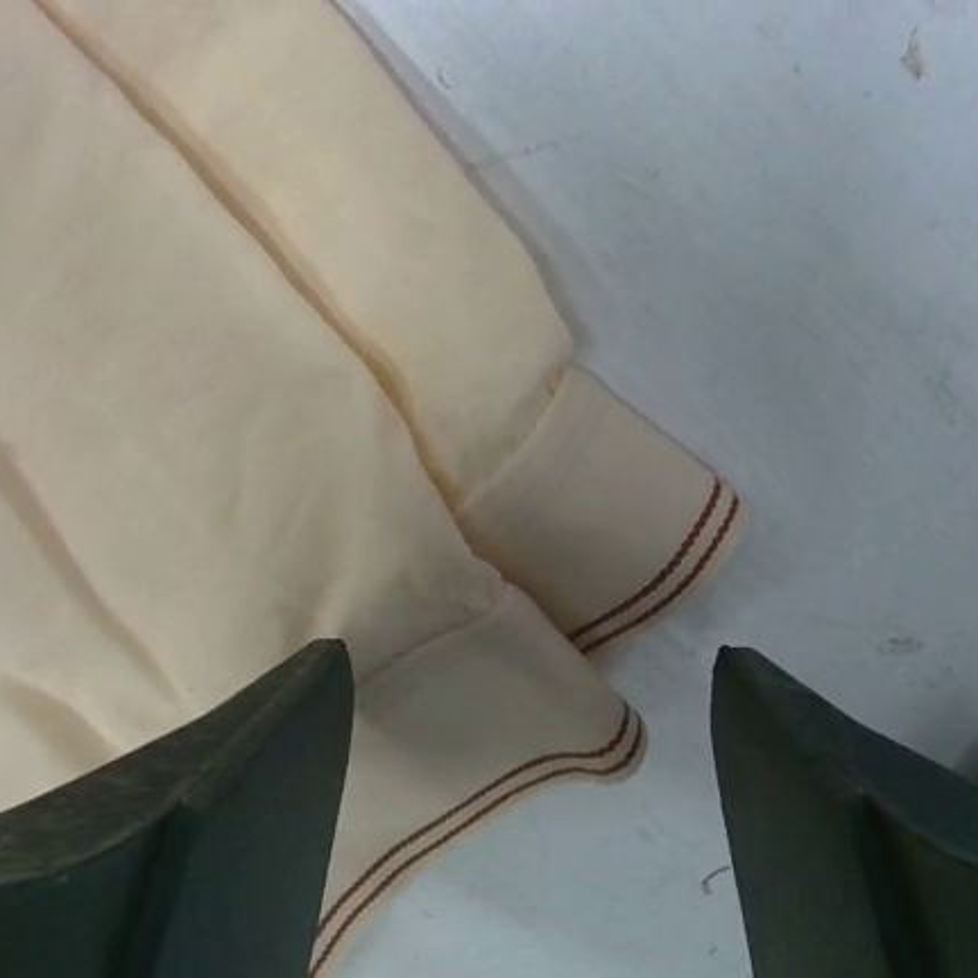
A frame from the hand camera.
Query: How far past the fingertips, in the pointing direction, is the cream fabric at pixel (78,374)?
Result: About 1.1 in.
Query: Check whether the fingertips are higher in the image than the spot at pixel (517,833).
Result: Yes.
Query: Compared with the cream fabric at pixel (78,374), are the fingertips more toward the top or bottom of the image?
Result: Bottom.
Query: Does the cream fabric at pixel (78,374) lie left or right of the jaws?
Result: Left.
